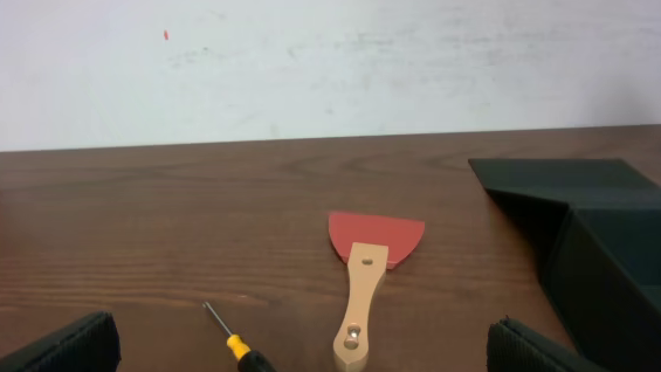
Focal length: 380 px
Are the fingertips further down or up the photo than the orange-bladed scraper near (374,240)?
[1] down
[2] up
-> [1]
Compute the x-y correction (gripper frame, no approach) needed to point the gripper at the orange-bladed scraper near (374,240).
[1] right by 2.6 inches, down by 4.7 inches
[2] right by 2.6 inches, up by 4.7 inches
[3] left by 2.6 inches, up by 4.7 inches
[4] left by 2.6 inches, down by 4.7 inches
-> [1]
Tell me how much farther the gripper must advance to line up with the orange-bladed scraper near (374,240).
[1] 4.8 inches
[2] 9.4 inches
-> [2]
